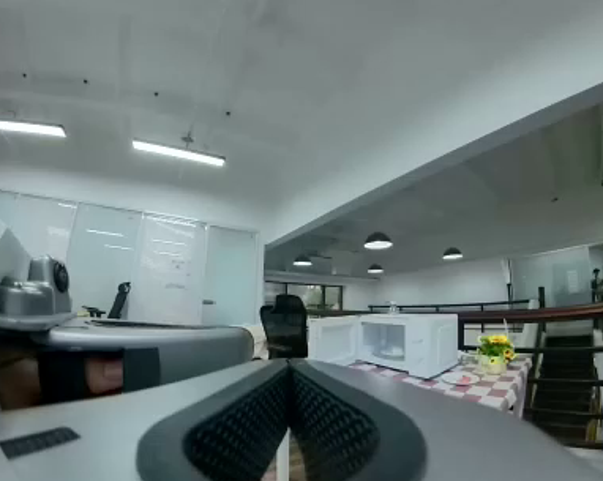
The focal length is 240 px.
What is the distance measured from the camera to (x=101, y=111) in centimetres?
271.3

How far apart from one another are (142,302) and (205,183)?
7.566 feet

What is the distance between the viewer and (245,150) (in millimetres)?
3918

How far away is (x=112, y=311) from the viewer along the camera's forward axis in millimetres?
2773

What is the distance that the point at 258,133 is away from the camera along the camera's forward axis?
3595 mm

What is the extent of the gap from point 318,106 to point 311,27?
3.726 ft

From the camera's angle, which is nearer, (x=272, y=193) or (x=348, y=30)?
(x=348, y=30)

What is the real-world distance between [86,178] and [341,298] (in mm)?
6565

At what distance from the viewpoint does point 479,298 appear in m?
5.002

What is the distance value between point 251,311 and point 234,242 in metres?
1.280

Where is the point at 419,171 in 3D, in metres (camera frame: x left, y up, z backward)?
(-0.993, 0.589, -1.867)

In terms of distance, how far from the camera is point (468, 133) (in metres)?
1.448

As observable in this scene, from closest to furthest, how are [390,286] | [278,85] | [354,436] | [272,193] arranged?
[354,436]
[278,85]
[272,193]
[390,286]

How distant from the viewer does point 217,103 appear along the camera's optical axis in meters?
3.009

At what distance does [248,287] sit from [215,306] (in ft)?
2.196

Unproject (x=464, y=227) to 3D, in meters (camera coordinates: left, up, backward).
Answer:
(-4.009, 0.331, -5.220)

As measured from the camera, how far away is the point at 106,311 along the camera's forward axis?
286.7 centimetres

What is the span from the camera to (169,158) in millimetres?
3730

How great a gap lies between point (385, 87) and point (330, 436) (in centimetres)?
278.6

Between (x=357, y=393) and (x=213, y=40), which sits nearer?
(x=357, y=393)

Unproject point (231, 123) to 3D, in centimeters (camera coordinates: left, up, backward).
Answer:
(107.0, 180.9, -338.2)

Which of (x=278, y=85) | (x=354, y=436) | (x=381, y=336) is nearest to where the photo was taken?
(x=354, y=436)

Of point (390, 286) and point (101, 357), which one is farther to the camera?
point (390, 286)
